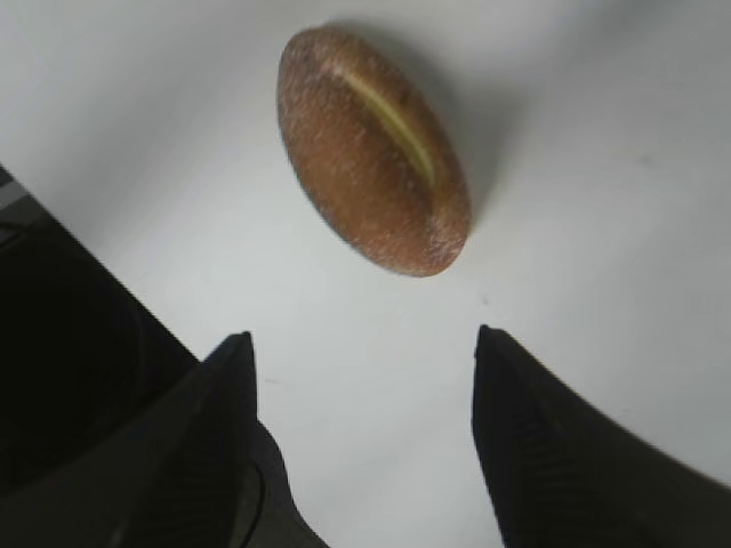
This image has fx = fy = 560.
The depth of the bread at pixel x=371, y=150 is 21 cm.
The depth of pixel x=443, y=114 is 27 cm.
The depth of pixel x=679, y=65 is 25 cm.
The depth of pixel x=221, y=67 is 28 cm.
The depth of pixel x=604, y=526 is 6 cm.
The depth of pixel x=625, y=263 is 27 cm.
